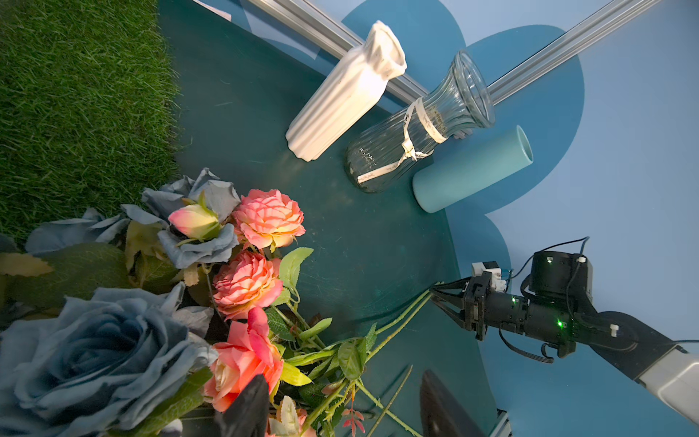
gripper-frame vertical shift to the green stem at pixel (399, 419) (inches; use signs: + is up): -12
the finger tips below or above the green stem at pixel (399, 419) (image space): above
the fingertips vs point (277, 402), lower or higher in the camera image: higher
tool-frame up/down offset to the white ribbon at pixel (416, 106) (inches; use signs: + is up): 3
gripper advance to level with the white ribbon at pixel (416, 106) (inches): 12
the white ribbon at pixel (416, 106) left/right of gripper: right
